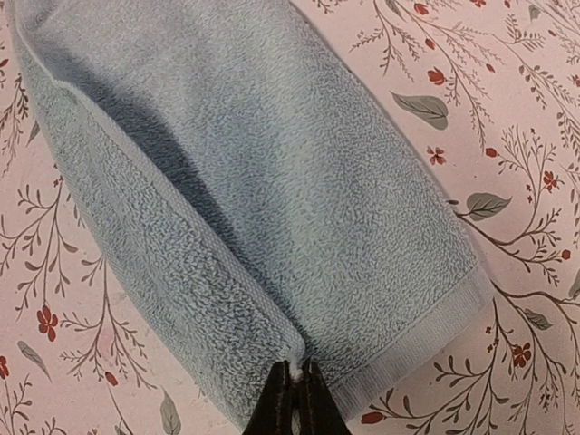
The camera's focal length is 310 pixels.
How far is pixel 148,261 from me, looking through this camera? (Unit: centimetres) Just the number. 12.5
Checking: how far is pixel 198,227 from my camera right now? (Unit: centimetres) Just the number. 12.6
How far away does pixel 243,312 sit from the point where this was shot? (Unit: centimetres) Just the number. 12.2
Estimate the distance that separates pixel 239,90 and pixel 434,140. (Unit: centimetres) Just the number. 10.1
